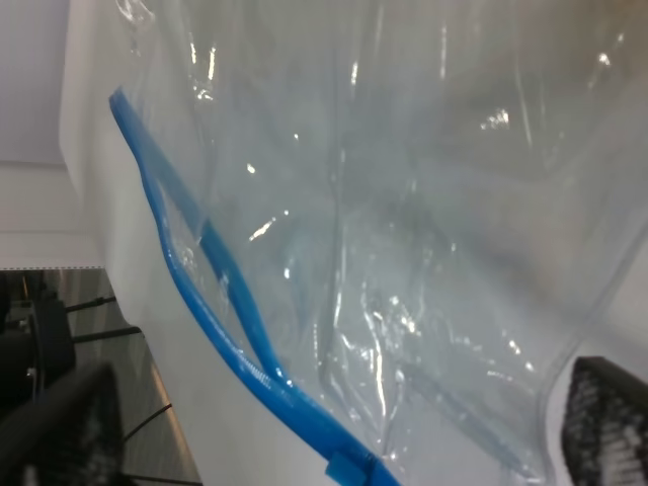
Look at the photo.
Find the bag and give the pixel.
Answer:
x=425, y=203
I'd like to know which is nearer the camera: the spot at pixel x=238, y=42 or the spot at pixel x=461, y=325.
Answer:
The spot at pixel x=461, y=325
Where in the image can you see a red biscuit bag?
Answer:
Can't see any red biscuit bag
